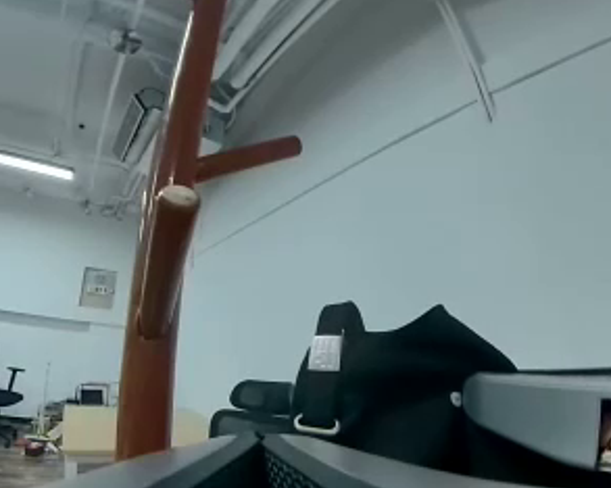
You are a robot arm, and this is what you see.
how far away is pixel (74, 445) from the camera in this shot
Answer in cm.
107 centimetres
Pixel (228, 391) to pixel (142, 28), how far? Answer in cm.
277 centimetres
depth of pixel (228, 391)
Answer in cm.
192 centimetres
